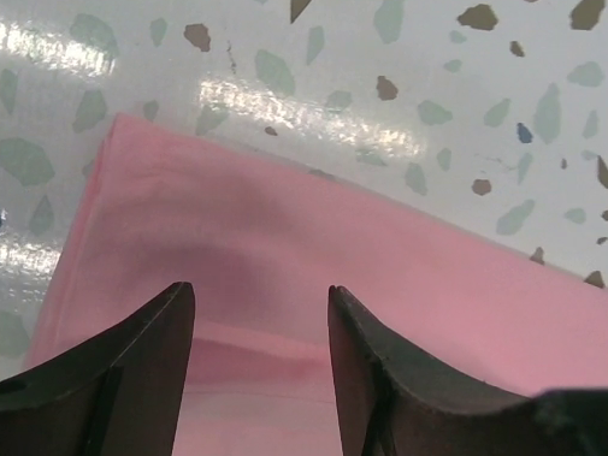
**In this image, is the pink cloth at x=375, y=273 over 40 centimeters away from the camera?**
No.

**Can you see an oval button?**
No.

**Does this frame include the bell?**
No.

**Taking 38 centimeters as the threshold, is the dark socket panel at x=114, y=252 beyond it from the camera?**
I can't tell, because I don't see any dark socket panel.

